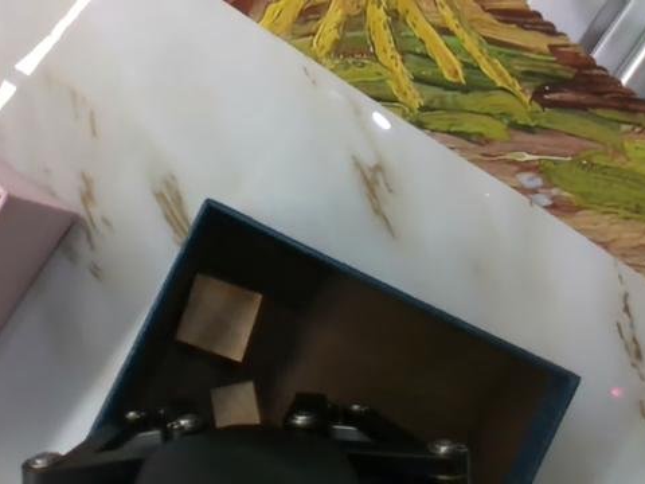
Q1. To reach the pale wooden block at (221, 311), does the navy box at (350, 342) need to go left or right, judging by the image?
A1. left

Q2. Suppose the fingers open to 2 inches. Is the pale wooden block at (221, 311) too wide to slip between them?
A2. Nope

